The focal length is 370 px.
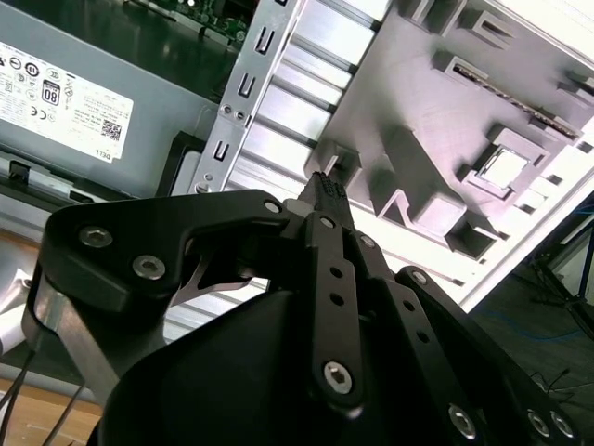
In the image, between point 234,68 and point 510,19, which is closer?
point 234,68

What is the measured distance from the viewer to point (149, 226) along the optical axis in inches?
3.40

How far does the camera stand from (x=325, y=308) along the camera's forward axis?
3.14 inches

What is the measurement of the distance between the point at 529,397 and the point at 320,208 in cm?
8.3

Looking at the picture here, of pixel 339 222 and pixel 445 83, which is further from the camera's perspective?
pixel 445 83

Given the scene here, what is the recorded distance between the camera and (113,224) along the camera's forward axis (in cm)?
8.2

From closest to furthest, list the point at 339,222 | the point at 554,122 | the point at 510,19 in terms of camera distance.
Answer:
the point at 339,222 < the point at 510,19 < the point at 554,122

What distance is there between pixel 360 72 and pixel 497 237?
0.213 metres

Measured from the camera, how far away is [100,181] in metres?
0.222

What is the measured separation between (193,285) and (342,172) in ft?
0.902

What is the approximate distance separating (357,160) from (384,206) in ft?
0.171

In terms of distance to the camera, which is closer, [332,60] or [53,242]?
[53,242]

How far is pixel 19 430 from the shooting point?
2.350 feet

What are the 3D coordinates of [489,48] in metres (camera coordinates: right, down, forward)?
(0.166, -0.148, 0.313)

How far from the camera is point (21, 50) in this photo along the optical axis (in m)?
0.185

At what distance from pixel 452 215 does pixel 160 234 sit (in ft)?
0.677

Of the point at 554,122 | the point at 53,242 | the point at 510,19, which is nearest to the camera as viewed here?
the point at 53,242

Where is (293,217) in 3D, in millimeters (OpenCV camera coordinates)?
(-1, -1, 126)

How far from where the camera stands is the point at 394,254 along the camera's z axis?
1.450 ft

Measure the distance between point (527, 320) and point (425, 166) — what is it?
5.705ft

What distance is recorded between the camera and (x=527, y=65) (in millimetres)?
318

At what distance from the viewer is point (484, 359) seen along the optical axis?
9.1 centimetres

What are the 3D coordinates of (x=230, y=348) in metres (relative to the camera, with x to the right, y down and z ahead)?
(-0.012, 0.024, 0.068)
